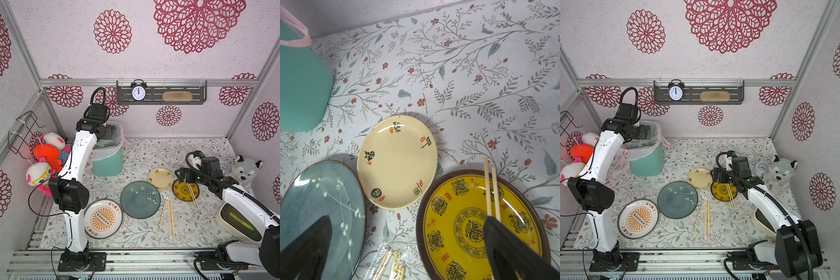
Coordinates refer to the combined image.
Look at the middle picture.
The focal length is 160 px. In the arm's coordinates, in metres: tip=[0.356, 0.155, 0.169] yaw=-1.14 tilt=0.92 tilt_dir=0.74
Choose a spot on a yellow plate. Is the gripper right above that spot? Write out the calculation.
Yellow plate: pixel (440, 218)
Spot straight below the gripper: (448, 216)
Offset right in the picture ≈ -0.010 m
Offset up in the picture ≈ -0.003 m
Picture right, in the arm's axes = (cos(yaw), sin(yaw)) = (cos(-1.14), sin(-1.14)) = (0.418, -0.909)
Picture up, in the arm's axes = (-sin(yaw), cos(yaw)) = (0.909, 0.418)
Move = offset right × picture right + offset up × picture up = -0.010 × (0.418, -0.909) + (-0.003) × (0.909, 0.418) = (-0.007, 0.008) m
New position = tip + move = (0.356, 0.155) + (-0.007, 0.008) = (0.349, 0.163) m
Distance to move = √((-0.007)² + 0.008²) = 0.011 m
Lined up (within 0.02 m)? 0.011 < 0.02, so yes
